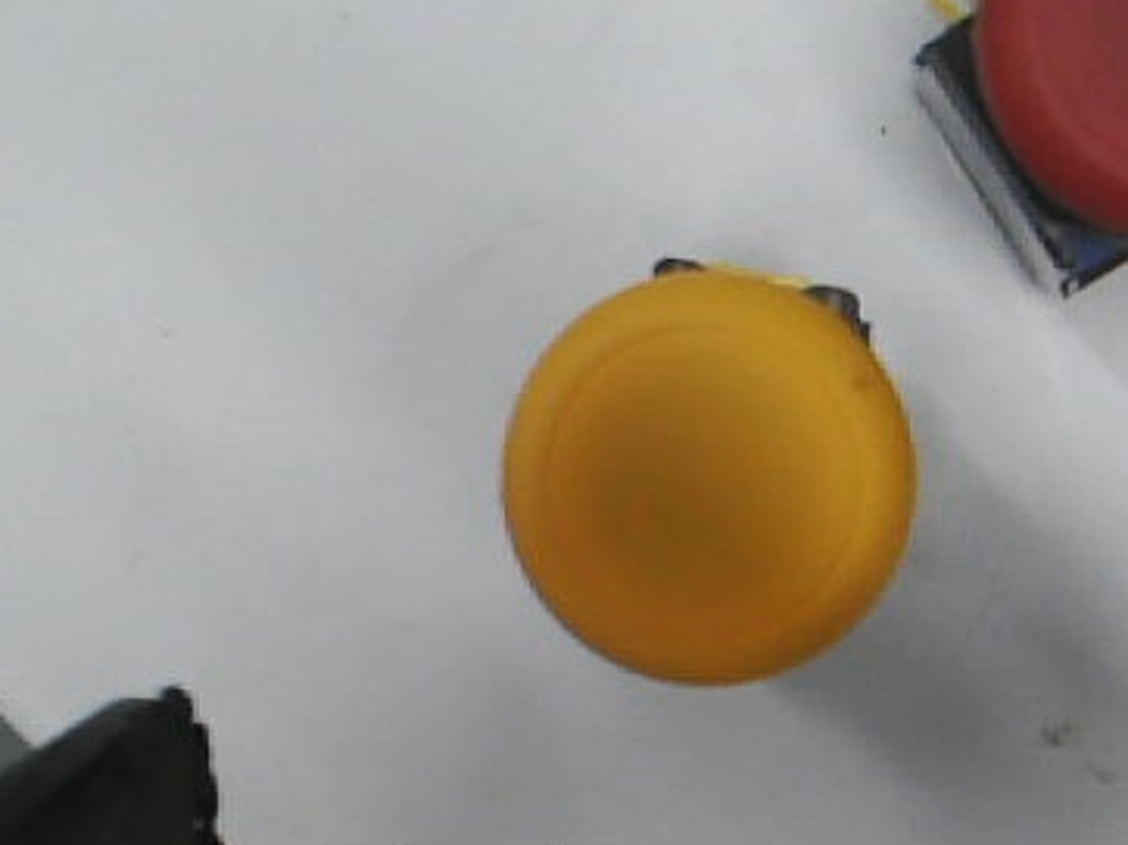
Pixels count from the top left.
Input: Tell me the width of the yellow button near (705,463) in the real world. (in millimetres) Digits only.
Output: 38
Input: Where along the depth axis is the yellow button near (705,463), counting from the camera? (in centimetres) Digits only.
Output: 13.8
